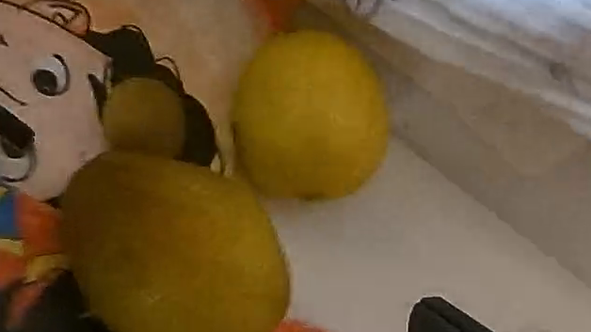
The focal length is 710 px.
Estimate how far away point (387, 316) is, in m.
0.26
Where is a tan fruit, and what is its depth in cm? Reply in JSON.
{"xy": [175, 255], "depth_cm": 18.0}
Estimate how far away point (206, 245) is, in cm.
18.0
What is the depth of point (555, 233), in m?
0.30
